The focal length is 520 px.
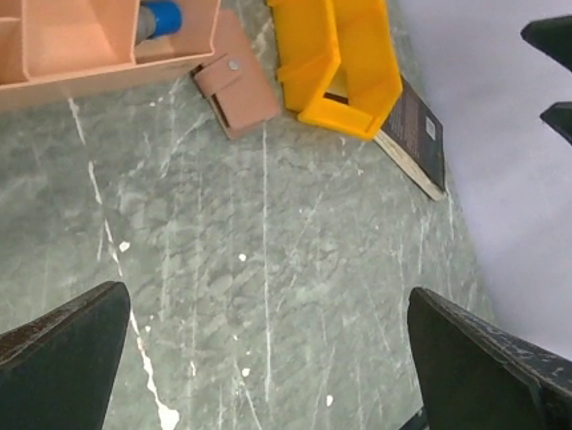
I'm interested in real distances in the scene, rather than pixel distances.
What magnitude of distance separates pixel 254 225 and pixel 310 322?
10.7cm

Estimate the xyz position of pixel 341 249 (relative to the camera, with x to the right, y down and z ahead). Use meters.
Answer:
(0.058, 0.037, 0.553)

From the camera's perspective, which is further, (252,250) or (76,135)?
(252,250)

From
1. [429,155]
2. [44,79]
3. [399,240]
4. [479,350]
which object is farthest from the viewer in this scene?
[429,155]

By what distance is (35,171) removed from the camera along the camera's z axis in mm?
330

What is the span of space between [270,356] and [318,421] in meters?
0.08

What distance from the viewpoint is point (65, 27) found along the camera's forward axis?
344mm

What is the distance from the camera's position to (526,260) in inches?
31.71

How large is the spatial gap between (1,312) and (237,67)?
279 millimetres

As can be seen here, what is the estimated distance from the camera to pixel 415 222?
0.69 metres

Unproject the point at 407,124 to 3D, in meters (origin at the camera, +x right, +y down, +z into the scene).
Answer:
(0.164, -0.122, 0.711)

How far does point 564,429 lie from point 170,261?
340 millimetres

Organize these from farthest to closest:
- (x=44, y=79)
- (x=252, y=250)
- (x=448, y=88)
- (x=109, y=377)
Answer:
1. (x=448, y=88)
2. (x=252, y=250)
3. (x=44, y=79)
4. (x=109, y=377)

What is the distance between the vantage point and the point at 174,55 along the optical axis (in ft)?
1.44

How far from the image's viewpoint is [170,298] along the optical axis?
38.2 centimetres

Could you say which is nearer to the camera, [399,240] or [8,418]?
[8,418]

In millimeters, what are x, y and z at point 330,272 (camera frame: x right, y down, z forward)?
(45, 58, 529)

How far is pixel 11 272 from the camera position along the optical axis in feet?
1.00

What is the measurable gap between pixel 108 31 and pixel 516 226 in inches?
26.39

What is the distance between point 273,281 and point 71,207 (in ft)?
0.63

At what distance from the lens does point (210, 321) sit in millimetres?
403

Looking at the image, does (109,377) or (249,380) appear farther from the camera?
(249,380)

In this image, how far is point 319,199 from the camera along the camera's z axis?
0.55 meters
